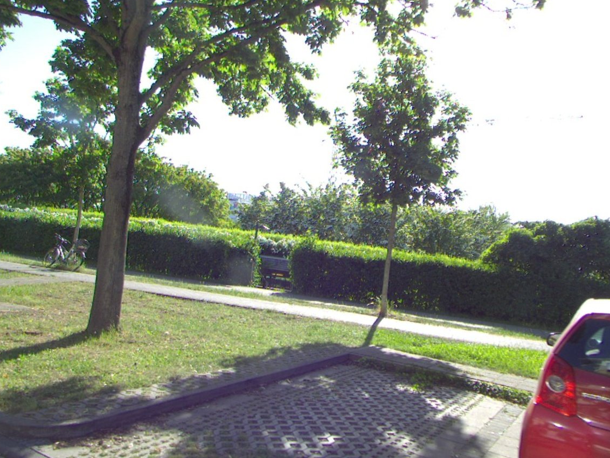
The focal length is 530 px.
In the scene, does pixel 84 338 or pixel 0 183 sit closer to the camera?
pixel 84 338

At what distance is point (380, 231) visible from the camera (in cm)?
3286

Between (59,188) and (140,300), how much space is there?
3670 centimetres

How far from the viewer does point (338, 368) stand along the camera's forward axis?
7.44 metres

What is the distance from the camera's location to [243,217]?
38258mm

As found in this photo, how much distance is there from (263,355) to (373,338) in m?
2.86

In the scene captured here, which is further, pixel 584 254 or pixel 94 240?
pixel 94 240

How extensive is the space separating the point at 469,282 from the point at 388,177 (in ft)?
15.8

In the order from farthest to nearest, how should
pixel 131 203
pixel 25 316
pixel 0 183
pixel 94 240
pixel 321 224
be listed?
pixel 0 183 > pixel 321 224 > pixel 94 240 > pixel 25 316 > pixel 131 203

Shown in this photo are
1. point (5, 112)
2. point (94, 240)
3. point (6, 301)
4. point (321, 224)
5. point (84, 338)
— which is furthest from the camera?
point (321, 224)

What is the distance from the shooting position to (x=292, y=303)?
44.1ft

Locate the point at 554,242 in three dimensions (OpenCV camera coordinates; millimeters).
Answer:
(7554, 412, 16160)

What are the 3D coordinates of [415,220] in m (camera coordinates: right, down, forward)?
(7.05, -0.49, 34.20)

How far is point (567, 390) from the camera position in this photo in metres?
3.20

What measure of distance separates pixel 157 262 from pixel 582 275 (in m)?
14.2

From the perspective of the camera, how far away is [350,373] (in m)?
7.24

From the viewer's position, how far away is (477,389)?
6835 mm

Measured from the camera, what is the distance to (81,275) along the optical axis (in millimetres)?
15177

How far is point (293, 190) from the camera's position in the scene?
123 feet

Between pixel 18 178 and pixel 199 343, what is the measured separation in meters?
38.6

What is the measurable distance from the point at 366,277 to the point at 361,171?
5653mm

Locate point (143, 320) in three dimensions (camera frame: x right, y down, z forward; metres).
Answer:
(-2.70, 1.47, 8.76)

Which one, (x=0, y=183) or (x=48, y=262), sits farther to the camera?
(x=0, y=183)
